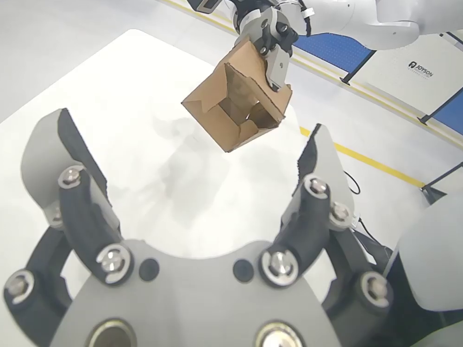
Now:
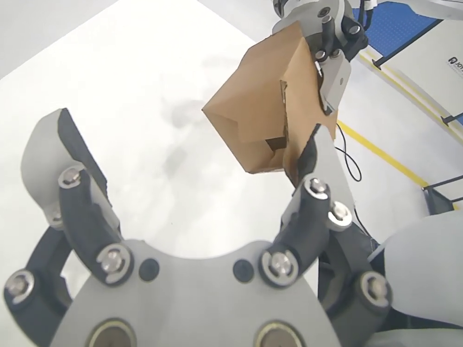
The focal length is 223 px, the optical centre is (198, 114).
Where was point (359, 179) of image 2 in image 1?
[357, 191]
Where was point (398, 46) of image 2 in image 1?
[360, 62]
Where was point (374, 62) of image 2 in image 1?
[342, 79]
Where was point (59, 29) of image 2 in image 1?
[40, 90]
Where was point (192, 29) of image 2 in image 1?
[169, 69]
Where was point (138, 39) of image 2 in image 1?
[119, 83]
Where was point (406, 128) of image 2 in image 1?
[388, 134]
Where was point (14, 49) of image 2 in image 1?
out of view
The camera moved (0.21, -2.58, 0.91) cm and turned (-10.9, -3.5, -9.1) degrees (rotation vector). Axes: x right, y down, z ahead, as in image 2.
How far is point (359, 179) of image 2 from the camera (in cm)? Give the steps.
Match in image 1: (357, 191)
Lens distortion: too large to triangulate
Depth ≈ 154.3 cm
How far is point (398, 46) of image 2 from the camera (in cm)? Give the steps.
Match in image 1: (360, 62)
Lens distortion: too large to triangulate
Depth ≈ 265.7 cm
